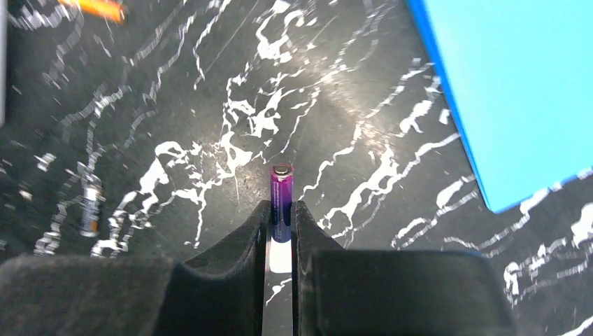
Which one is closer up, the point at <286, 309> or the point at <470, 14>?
the point at <470, 14>
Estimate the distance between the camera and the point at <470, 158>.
approx. 24.0 centimeters
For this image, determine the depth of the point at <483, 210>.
approx. 25.4 centimeters
